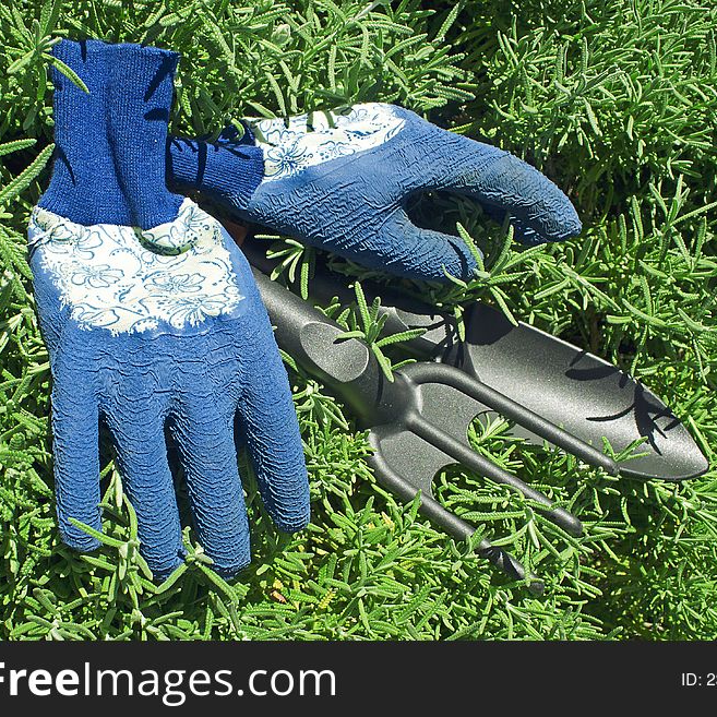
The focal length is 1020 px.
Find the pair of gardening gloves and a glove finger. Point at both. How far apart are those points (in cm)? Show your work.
Pair of gardening gloves: at (199, 289), depth ≈ 42.2 cm
Glove finger: at (276, 441), depth ≈ 42.7 cm
Gap in the image plane ≈ 7.1 cm
Depth gap = 42.7 − 42.2 = 0.5 cm
Straight-line distance = √(gap in the image plane² + depth gap²) = √(7.1² + 0.5²) = 7.1 cm
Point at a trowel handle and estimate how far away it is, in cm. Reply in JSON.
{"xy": [393, 313], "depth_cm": 47.6}
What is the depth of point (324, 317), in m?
0.458
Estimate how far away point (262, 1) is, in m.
0.426
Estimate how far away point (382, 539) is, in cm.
48.0
